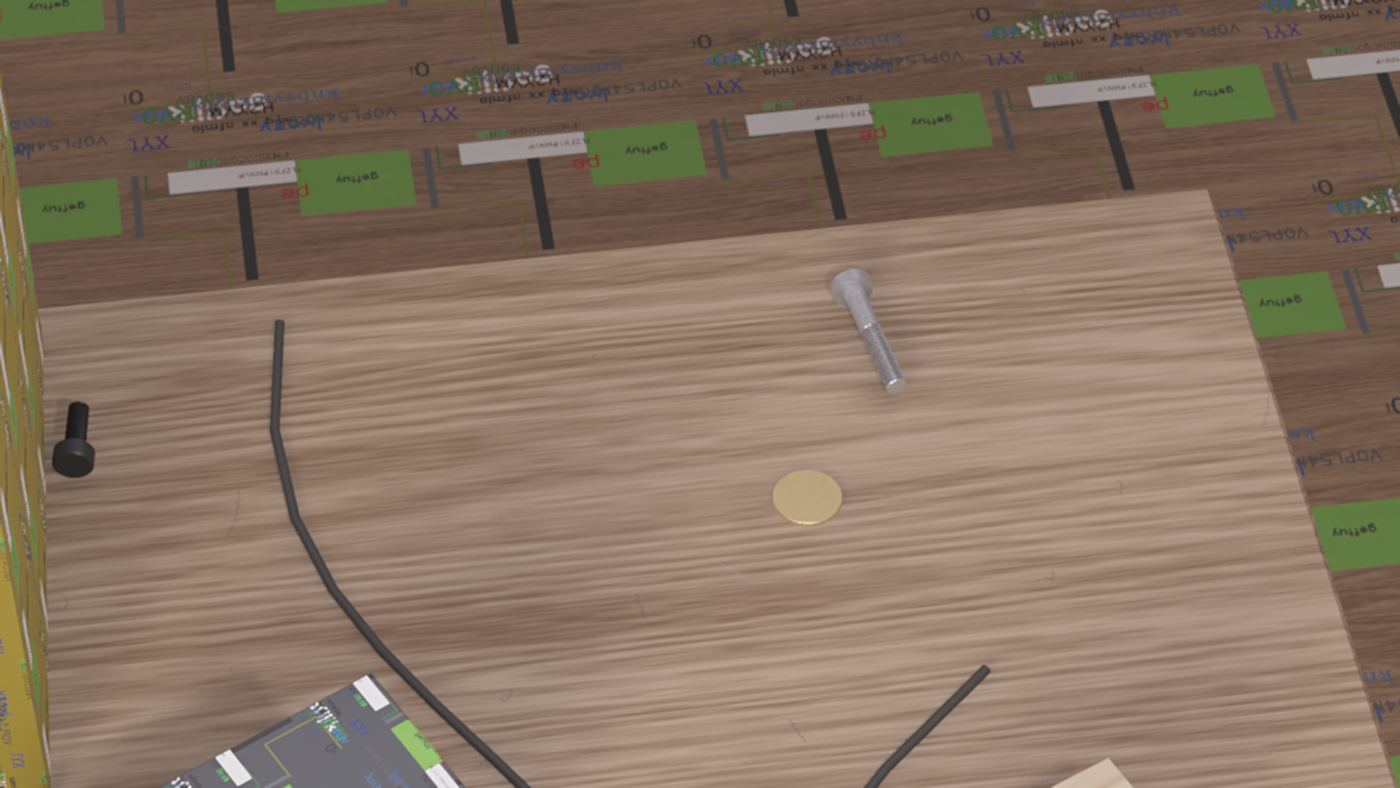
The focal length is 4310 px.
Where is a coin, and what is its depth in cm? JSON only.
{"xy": [807, 498], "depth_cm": 154.5}
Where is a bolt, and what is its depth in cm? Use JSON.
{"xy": [855, 298], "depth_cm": 159.7}
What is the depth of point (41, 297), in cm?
263.5
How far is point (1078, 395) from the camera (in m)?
1.58
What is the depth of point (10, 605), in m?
1.37
